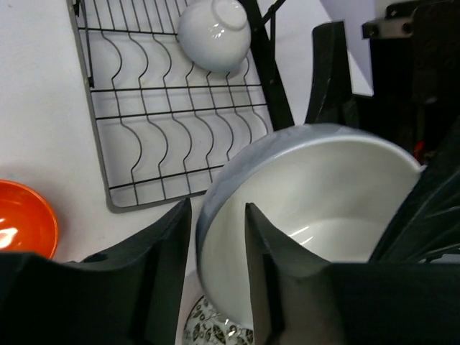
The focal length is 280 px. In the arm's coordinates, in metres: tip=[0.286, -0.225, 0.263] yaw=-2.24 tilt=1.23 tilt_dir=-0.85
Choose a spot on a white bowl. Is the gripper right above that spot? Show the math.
White bowl: pixel (214, 30)
Where the gripper would land: (217, 207)
Error right in the picture ≈ 0.060 m
Error up in the picture ≈ 0.285 m
Picture right, in the arm's axes = (cos(yaw), sin(yaw)) = (cos(-2.24), sin(-2.24)) = (-0.620, -0.784)
Picture up, in the arm's axes = (-sin(yaw), cos(yaw)) = (0.784, -0.620)
Move = error right × picture right + error up × picture up = 0.060 × (-0.620, -0.784) + 0.285 × (0.784, -0.620) = (0.186, -0.224) m
New position = tip + move = (0.286, -0.225) + (0.186, -0.224) = (0.472, -0.449) m
Length of the move = √(0.186² + (-0.224)²) = 0.291 m
Lined up (within 0.02 m)? 0.291 ≥ 0.02, so no
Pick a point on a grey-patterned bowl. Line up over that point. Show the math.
Grey-patterned bowl: pixel (334, 180)
Where the gripper would land: (217, 207)
Error right in the picture ≈ 0.046 m
Error up in the picture ≈ 0.011 m
Picture right, in the arm's axes = (cos(yaw), sin(yaw)) = (cos(-2.24), sin(-2.24)) = (-0.620, -0.784)
Picture up, in the arm's axes = (-sin(yaw), cos(yaw)) = (0.784, -0.620)
Move = error right × picture right + error up × picture up = 0.046 × (-0.620, -0.784) + 0.011 × (0.784, -0.620) = (-0.020, -0.043) m
New position = tip + move = (0.286, -0.225) + (-0.020, -0.043) = (0.266, -0.268) m
Length of the move = √((-0.020)² + (-0.043)²) = 0.047 m
Lined up to begin with (within 0.02 m)? 0.047 ≥ 0.02, so no
